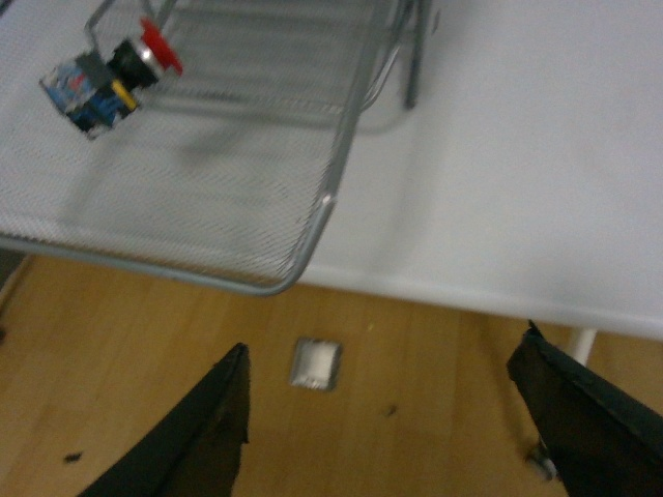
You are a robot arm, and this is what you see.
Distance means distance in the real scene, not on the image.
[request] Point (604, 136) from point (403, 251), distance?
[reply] Approximately 20.1 centimetres
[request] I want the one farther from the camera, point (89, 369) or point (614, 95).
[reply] Point (89, 369)
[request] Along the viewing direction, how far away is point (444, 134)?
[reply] Approximately 35.0 centimetres
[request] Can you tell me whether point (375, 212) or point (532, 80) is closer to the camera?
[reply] Point (375, 212)
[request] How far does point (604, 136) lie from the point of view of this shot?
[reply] Approximately 33.7 centimetres
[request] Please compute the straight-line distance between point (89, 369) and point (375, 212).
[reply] Approximately 103.0 centimetres
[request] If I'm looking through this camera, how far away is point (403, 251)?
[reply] Approximately 30.2 centimetres
